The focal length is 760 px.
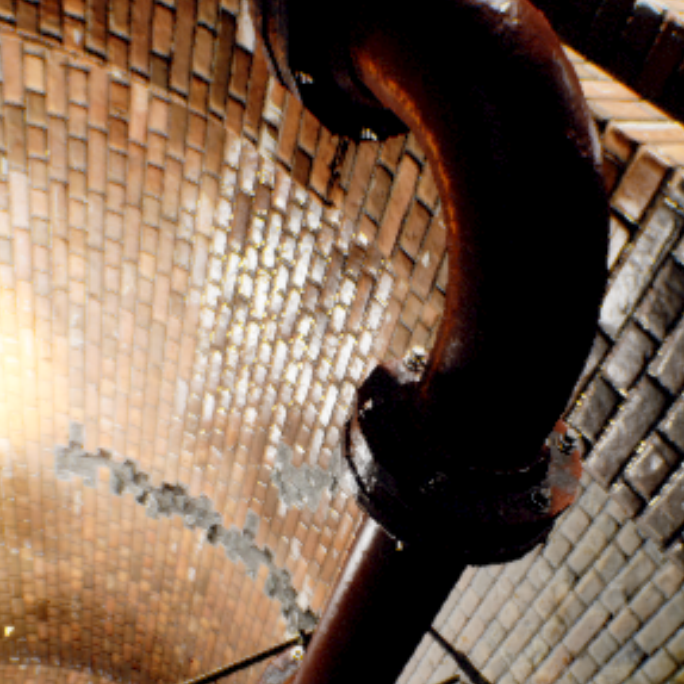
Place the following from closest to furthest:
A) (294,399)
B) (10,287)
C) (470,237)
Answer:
(470,237), (294,399), (10,287)

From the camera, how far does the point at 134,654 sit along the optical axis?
6352mm

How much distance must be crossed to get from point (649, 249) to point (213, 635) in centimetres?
496

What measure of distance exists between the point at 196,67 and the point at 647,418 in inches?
74.6

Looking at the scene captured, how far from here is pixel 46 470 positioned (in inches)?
204

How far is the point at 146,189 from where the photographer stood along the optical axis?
392 centimetres

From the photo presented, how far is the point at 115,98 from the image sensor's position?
3.71 metres

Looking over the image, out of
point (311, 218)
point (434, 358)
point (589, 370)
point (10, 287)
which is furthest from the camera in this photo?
point (10, 287)

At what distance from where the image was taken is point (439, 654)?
3.52 meters

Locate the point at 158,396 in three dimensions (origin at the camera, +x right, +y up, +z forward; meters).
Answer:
(-1.09, -0.36, 4.62)

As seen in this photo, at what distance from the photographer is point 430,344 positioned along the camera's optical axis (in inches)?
127

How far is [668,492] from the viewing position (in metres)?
1.60

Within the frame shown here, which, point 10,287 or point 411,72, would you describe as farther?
point 10,287

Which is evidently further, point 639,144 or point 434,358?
point 639,144

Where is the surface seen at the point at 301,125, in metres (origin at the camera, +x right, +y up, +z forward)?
(-0.12, 0.63, 2.51)

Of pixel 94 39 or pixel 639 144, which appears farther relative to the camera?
pixel 94 39

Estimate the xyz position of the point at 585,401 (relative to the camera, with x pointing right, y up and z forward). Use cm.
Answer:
(57, -15, 177)

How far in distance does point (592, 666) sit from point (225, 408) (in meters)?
2.50

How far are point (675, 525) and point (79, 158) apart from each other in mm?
3272

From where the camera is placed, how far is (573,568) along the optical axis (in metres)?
2.75

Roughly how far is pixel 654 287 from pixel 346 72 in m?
0.79

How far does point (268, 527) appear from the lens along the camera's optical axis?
15.1 feet

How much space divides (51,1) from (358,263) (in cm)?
144
